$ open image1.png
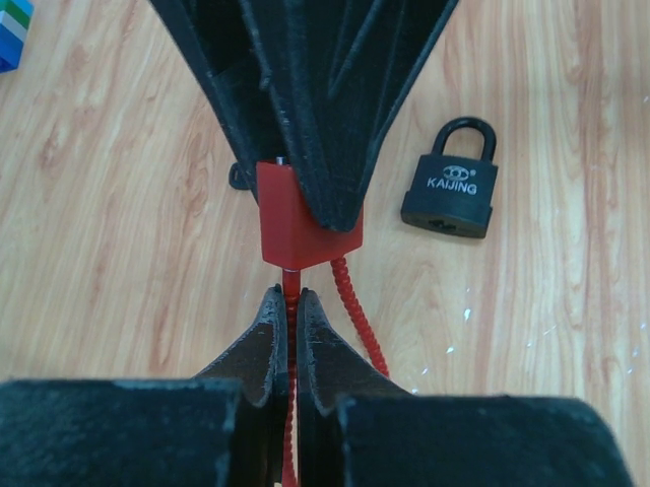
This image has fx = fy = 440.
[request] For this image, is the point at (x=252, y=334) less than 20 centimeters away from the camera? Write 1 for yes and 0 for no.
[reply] 1
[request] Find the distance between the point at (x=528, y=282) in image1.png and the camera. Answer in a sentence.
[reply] The point at (x=528, y=282) in image1.png lies at roughly 29.1 centimeters from the camera.
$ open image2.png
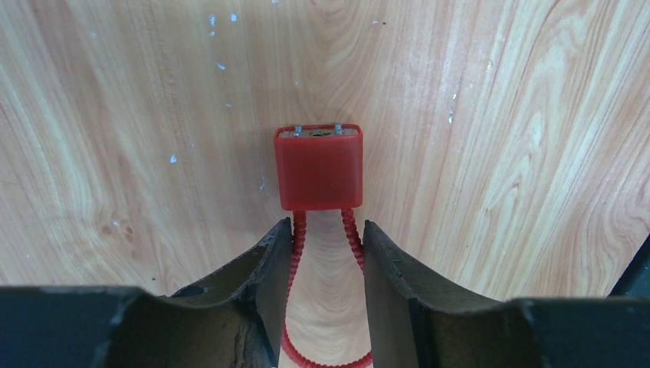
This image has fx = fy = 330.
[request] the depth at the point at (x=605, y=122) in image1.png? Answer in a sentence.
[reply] The distance from the camera to the point at (x=605, y=122) in image1.png is 31.3 centimeters.
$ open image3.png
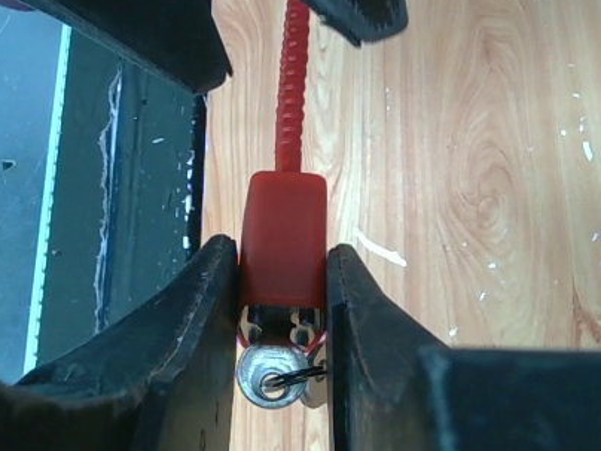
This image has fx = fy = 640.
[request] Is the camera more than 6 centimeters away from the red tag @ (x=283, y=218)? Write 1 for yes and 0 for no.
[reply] 1
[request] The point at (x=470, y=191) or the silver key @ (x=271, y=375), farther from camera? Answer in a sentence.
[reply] Between the silver key @ (x=271, y=375) and the point at (x=470, y=191), the one that lies farther from the camera is the point at (x=470, y=191).
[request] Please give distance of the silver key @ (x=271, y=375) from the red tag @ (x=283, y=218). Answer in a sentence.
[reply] The vector from the silver key @ (x=271, y=375) to the red tag @ (x=283, y=218) has a length of 3.1 centimeters.
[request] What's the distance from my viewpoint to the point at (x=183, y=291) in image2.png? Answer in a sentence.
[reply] The range from the camera to the point at (x=183, y=291) in image2.png is 7.4 centimeters.
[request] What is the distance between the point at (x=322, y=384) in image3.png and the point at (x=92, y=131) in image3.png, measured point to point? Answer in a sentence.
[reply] The actual distance between the point at (x=322, y=384) in image3.png and the point at (x=92, y=131) in image3.png is close to 35.1 centimeters.
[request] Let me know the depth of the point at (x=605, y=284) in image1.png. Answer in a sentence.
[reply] The estimated depth of the point at (x=605, y=284) in image1.png from the camera is 28.0 centimeters.
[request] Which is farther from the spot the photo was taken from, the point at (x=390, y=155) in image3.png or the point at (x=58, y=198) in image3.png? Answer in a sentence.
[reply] Between the point at (x=390, y=155) in image3.png and the point at (x=58, y=198) in image3.png, the object deeper in the scene is the point at (x=58, y=198) in image3.png.
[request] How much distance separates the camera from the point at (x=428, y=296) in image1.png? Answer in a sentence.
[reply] The scene depth at the point at (x=428, y=296) in image1.png is 30.3 centimeters.
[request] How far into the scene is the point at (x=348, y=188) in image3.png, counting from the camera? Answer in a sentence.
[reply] Seen from the camera, the point at (x=348, y=188) in image3.png lies at a depth of 33.3 centimeters.
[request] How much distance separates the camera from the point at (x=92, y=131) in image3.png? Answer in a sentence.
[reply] The point at (x=92, y=131) in image3.png has a depth from the camera of 43.3 centimeters.
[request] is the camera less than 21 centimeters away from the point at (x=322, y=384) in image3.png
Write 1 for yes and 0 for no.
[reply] 1
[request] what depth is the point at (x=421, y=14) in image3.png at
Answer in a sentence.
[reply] The z-distance from the camera to the point at (x=421, y=14) in image3.png is 32.8 centimeters.
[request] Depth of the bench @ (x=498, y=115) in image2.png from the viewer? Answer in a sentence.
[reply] By my estimate, the bench @ (x=498, y=115) in image2.png is 13.6 centimeters from the camera.
